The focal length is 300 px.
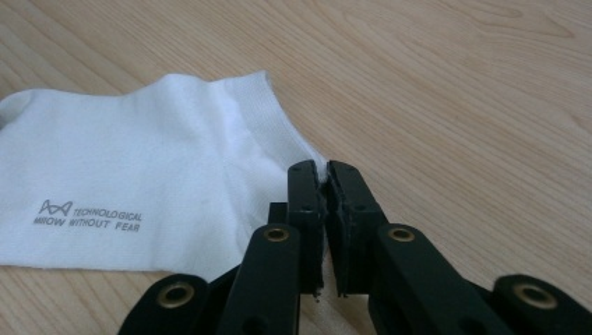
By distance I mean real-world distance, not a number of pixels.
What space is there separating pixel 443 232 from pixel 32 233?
149 millimetres

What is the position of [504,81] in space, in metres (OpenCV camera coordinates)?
(0.093, -0.039, 0.134)

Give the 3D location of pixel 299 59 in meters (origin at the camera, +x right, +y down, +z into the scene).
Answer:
(0.002, -0.054, 0.149)

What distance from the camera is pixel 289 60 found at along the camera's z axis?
14.9 cm

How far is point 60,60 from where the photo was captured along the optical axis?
0.16m

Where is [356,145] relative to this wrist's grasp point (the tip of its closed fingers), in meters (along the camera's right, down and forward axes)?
(0.016, -0.017, 0.011)

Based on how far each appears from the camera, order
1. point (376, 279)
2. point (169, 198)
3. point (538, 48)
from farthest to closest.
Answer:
point (538, 48)
point (169, 198)
point (376, 279)

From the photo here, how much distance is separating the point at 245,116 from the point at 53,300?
92 mm

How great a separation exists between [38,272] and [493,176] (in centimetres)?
17.0

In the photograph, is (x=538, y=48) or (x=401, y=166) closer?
(x=401, y=166)

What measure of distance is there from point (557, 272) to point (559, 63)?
9.8 cm

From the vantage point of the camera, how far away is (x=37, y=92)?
5.60 inches

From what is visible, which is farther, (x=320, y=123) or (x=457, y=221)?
(x=320, y=123)

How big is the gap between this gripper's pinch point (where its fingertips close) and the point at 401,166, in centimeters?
3.4

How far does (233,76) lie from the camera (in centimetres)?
14.7

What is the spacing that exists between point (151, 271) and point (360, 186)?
0.07 m

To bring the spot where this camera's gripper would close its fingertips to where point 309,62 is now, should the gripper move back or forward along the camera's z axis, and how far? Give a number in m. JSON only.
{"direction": "forward", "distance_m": 0.035}

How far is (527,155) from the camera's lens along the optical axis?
11.6 cm

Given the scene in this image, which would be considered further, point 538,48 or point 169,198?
point 538,48

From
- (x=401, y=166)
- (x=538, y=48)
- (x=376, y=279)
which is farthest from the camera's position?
(x=538, y=48)

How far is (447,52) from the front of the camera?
0.14 m

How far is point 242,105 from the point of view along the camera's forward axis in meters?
0.12

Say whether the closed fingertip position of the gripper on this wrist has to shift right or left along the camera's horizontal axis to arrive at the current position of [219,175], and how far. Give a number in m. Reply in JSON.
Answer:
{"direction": "left", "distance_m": 0.033}

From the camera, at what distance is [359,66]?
14.4 cm

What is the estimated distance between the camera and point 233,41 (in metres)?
0.16

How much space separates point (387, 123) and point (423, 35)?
0.194ft

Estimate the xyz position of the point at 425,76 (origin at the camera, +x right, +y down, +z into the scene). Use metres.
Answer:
(0.060, -0.042, 0.139)
